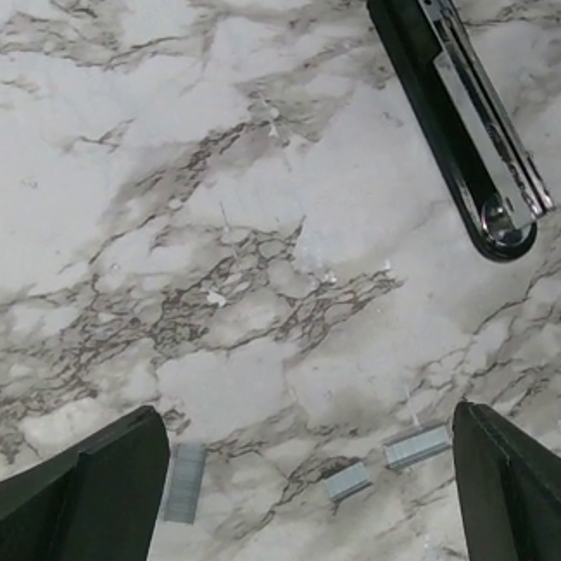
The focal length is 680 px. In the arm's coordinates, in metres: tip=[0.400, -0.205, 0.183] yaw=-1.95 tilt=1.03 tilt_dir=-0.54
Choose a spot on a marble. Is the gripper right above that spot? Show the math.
Marble: pixel (111, 170)
Spot straight below the gripper: (225, 423)
Error right in the image ≈ -0.054 m
Error up in the image ≈ 0.113 m
Image right, in the arm's axes = (cos(yaw), sin(yaw)) = (cos(-1.95), sin(-1.95)) = (-0.370, -0.929)
Image up, in the arm's axes = (-sin(yaw), cos(yaw)) = (0.929, -0.370)
Move = error right · image right + error up · image up = -0.054 · (-0.370, -0.929) + 0.113 · (0.929, -0.370) = (0.125, 0.008) m
New position = tip + move = (0.400, -0.205) + (0.125, 0.008) = (0.525, -0.197) m
Distance to move = √(0.125² + 0.008²) = 0.125 m
Lined up (within 0.02 m)? 0.125 ≥ 0.02, so no
